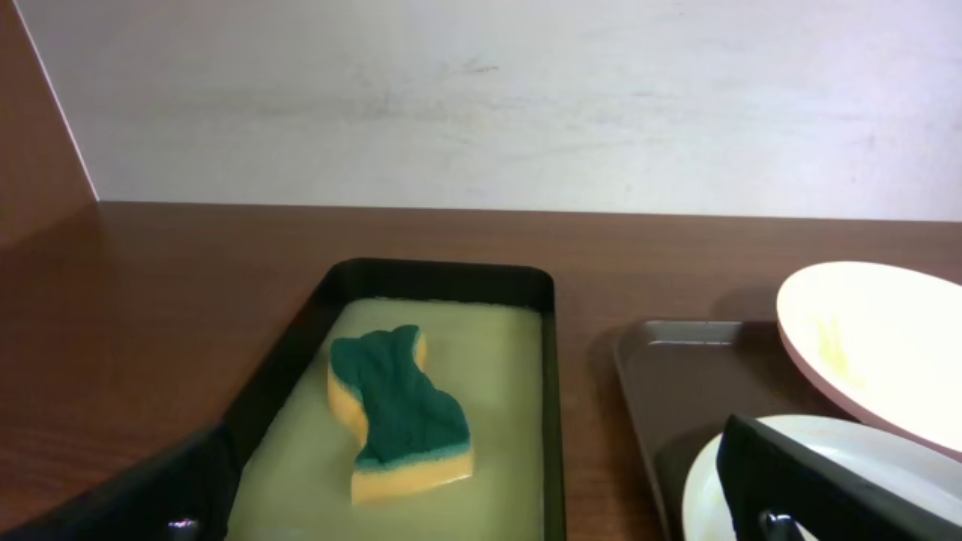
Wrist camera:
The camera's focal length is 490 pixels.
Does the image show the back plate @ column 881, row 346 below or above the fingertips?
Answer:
above
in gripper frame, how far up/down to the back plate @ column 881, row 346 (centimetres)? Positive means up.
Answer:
-13.9
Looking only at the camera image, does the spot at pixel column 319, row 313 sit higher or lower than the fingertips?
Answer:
higher
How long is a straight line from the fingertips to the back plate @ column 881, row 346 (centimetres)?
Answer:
40.6
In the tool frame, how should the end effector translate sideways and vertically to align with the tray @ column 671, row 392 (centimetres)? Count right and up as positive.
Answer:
(13.2, -15.4)
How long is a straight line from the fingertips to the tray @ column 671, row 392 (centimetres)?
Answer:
28.3
